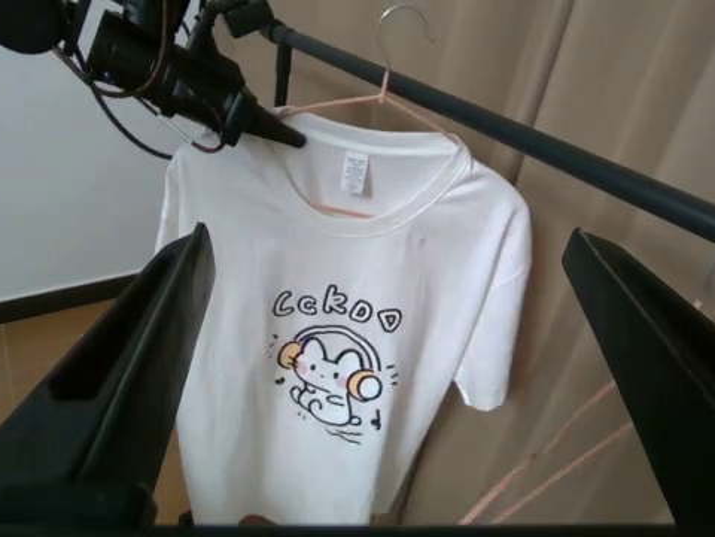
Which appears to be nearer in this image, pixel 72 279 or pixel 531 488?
pixel 531 488

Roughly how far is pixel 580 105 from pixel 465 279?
0.28 m

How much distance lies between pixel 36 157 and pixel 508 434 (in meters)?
1.56

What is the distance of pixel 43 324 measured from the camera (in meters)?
1.69

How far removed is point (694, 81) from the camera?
53.7cm

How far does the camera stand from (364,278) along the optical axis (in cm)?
63.5

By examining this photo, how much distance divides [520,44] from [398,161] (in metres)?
0.32

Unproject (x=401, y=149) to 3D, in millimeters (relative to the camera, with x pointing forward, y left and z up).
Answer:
(559, -52, 136)

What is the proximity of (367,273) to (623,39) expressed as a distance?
1.410 feet

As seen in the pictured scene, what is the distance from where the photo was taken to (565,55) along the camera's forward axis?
63.4cm

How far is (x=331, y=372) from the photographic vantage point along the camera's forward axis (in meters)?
0.67

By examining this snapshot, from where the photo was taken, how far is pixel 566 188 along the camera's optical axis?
0.68 m

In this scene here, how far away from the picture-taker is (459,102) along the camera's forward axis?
52.4 cm

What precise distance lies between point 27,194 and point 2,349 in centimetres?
51.2

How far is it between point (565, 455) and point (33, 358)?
5.215 feet

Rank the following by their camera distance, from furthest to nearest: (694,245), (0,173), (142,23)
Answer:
(0,173), (694,245), (142,23)

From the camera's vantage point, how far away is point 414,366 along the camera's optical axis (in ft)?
2.30

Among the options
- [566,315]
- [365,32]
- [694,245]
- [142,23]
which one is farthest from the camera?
[365,32]

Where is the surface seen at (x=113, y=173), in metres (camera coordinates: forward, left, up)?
(1.599, 0.802, 0.314)

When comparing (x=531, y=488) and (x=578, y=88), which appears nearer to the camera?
(x=578, y=88)

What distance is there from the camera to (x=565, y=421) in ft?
2.55

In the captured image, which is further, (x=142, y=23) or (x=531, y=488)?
(x=531, y=488)

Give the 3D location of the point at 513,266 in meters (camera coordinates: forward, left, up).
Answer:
(0.635, -0.206, 0.003)
